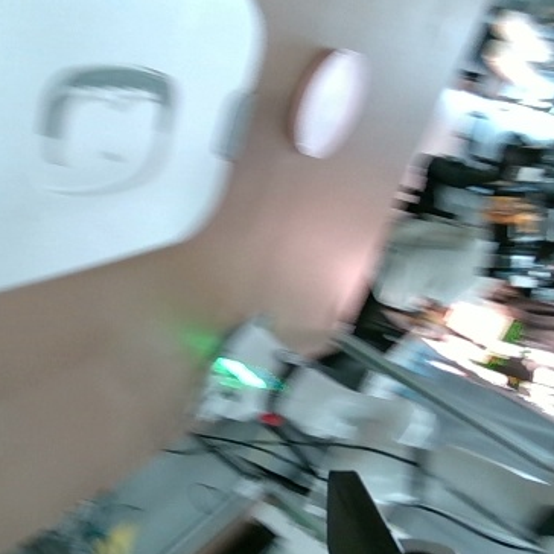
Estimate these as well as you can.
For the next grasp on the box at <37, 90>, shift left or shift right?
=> Left.
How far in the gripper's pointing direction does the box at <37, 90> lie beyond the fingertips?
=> ~0.22 meters.
